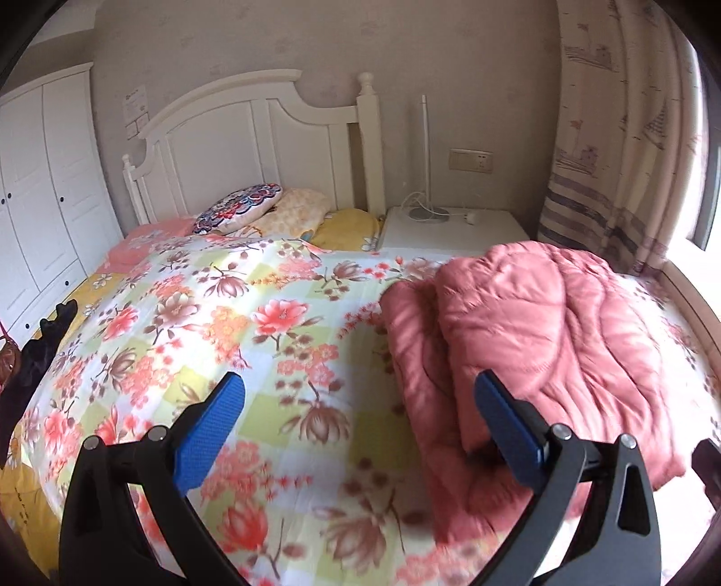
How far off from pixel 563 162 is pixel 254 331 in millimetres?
953

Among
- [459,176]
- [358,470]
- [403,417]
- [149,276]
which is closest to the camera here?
[358,470]

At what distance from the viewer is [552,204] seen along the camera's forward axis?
0.718m

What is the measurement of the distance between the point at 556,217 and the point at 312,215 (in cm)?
85.5

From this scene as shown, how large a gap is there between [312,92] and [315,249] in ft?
2.607

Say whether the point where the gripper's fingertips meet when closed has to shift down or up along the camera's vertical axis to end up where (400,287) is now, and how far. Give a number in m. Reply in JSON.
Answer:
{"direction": "up", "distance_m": 0.045}

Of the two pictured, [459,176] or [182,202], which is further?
[182,202]

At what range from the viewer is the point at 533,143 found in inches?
32.15

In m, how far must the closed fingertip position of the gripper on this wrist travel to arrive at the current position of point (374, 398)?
0.156

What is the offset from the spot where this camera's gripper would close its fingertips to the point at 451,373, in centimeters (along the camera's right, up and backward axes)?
(6.7, -2.0, -5.8)

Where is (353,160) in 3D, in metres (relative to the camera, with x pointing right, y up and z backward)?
(-0.022, 0.538, -1.004)

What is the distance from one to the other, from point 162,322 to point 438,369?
0.361m

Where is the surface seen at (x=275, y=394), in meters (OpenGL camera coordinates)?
(-0.092, -0.106, -0.282)

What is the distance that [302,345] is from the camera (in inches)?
13.31

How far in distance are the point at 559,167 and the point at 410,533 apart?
984 millimetres

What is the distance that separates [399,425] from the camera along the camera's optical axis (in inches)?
9.54

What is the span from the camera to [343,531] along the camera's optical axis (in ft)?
0.541

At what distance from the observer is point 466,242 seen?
82.3 cm

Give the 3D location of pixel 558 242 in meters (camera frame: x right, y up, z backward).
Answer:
(0.653, 0.178, -0.730)

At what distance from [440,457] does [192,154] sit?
1.475m

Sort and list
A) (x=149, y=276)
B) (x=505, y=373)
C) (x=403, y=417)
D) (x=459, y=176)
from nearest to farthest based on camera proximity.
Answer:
(x=505, y=373) → (x=403, y=417) → (x=149, y=276) → (x=459, y=176)

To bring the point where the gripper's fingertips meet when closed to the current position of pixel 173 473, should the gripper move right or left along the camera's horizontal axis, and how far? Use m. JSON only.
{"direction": "left", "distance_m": 0.052}

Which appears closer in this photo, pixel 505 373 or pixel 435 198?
pixel 505 373

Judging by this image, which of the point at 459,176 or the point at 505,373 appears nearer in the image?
the point at 505,373

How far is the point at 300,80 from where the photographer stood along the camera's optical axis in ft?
2.736

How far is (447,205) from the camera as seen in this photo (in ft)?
3.461

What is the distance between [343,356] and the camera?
0.319 m
